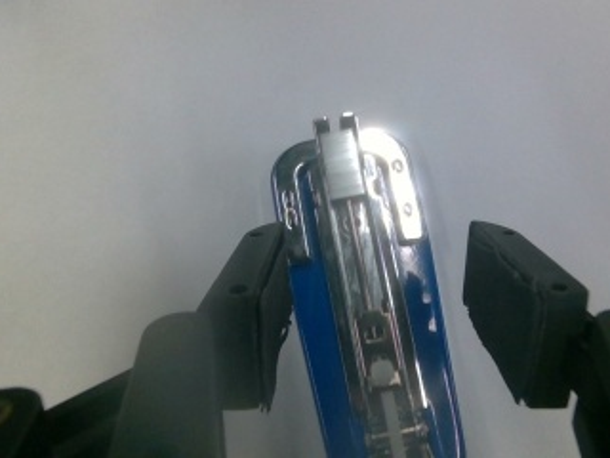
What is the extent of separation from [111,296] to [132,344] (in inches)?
0.85

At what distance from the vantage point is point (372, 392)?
131mm

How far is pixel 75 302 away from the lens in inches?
7.00

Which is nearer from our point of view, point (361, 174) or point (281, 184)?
point (361, 174)

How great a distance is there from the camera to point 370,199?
145mm

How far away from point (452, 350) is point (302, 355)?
0.194ft

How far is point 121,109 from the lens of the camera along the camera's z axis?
0.194m

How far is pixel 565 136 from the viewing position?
0.560 ft

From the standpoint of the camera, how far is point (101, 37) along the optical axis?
8.01 inches

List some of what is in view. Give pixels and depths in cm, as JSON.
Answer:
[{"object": "stapler", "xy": [366, 315], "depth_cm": 13.6}]

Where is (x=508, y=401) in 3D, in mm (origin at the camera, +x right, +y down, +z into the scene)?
(78, 66, 153)

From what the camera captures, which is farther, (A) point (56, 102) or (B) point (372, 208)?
(A) point (56, 102)

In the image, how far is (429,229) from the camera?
16.9 cm

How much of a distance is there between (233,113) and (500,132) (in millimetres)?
118

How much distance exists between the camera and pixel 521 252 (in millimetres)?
79

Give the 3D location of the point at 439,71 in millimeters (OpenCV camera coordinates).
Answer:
(61, -71, 183)

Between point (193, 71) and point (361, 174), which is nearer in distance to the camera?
point (361, 174)

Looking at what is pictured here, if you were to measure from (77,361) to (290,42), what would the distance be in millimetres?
164
